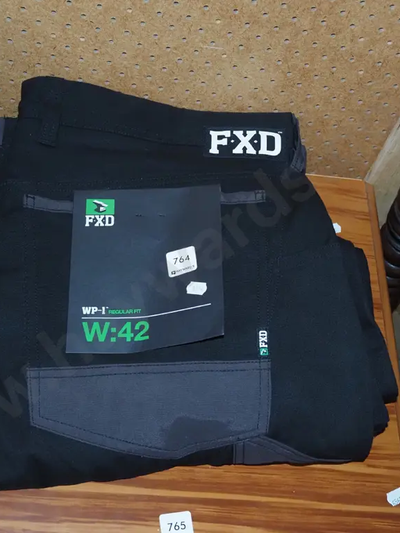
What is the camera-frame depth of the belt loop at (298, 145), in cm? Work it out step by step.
Opposite edges: (297, 118), (295, 171)
Actual size parallel to the image plane ≈ 5.3 cm
Apparent size = √((297 - 295)² + (171 - 118)²) = 53 px
Focal length ≈ 780 px
Distance from the camera = focal length · actual size / apparent size = 780 · 5.3 / 53 = 78.0 cm
